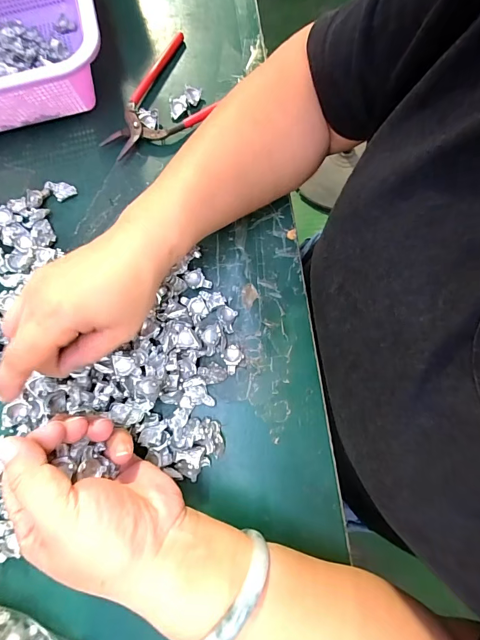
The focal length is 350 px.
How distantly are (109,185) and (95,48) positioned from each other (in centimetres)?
10.4

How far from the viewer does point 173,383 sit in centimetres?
27.4

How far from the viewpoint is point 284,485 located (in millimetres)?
272

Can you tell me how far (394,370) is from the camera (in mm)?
191

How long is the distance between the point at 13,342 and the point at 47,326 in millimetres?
25

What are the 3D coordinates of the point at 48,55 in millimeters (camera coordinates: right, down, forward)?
(-189, -262, 322)

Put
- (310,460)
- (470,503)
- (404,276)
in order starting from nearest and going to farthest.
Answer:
(470,503)
(404,276)
(310,460)

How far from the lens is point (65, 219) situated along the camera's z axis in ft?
1.01

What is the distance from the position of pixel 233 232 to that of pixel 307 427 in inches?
6.78

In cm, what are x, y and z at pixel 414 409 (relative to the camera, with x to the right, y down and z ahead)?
(8.5, 4.3, 18.0)

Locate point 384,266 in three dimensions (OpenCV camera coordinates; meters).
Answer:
(0.081, -0.032, 0.200)

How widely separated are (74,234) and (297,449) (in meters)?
0.26

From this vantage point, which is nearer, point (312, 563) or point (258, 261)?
point (312, 563)

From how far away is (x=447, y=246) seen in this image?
17.4 cm

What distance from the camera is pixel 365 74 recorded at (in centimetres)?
21.4

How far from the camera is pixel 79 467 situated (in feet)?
0.69

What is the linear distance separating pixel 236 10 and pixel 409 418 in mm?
423

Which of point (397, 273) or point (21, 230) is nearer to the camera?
point (397, 273)

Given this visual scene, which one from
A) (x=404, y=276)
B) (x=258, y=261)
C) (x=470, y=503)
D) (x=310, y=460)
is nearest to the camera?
(x=470, y=503)

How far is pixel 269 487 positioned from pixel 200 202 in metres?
0.21

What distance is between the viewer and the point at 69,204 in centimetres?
31.2

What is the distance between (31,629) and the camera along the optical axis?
24.3 cm

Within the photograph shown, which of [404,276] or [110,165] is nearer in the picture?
[404,276]
